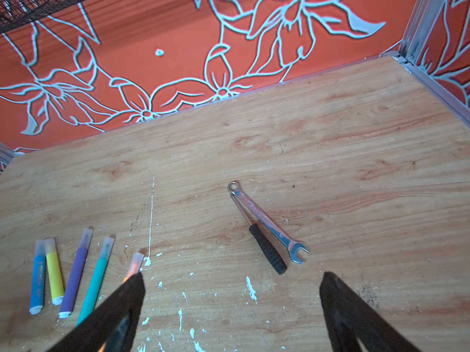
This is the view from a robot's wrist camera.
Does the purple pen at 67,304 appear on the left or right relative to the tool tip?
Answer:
Left
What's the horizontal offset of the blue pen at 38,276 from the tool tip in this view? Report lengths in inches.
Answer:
Left: 13.4 in
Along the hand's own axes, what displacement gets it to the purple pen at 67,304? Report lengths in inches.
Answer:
Left: 10.0 in; down: 8.9 in; forward: 5.0 in
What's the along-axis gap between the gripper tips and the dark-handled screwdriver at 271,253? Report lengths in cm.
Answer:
12.8 cm
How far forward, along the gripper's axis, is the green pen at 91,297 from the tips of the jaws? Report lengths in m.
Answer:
0.130 m
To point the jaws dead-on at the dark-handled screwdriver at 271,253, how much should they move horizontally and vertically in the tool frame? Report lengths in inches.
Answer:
Right: 2.2 in; down: 4.9 in
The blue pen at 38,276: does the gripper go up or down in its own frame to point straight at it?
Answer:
Down
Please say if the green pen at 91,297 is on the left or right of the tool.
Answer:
Left
